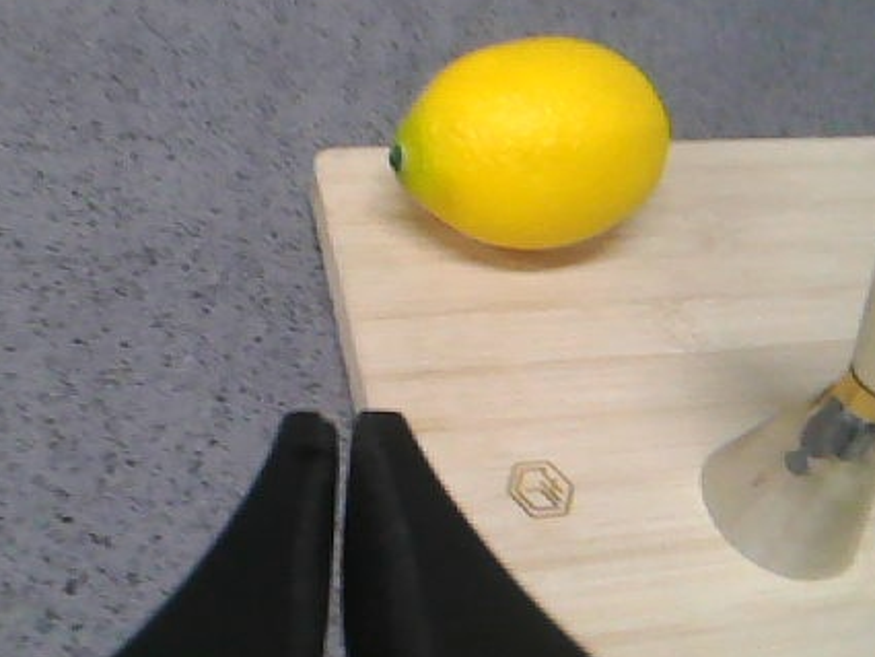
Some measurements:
Operator: To reach the jigger @ (791, 485), does the lemon @ (532, 145) need to go left or right, judging by the image?
Robot: Right.
Operator: Suppose the fingers open to 3.1 cm. Is the lemon @ (532, 145) too wide to slip between them?
Robot: Yep.
Operator: The lemon @ (532, 145) doesn't move. Which direction in the frame, up or down, does the jigger @ (791, 485) have to travel to reach it?
Robot: Up.
